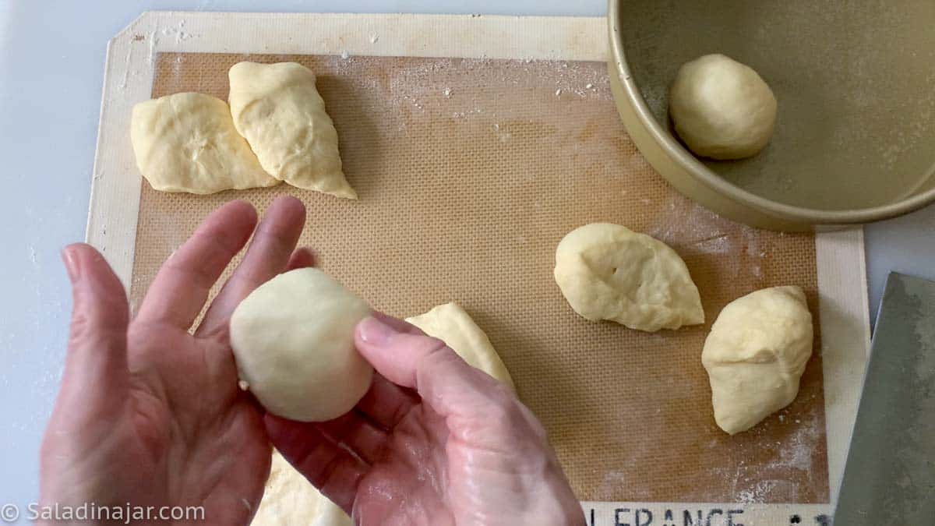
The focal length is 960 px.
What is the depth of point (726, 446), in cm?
51.3
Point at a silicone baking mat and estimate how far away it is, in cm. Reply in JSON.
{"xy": [497, 243], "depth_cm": 53.5}
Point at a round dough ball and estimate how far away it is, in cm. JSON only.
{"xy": [301, 345], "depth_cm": 39.8}
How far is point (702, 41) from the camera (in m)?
0.548
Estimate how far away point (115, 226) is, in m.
0.532
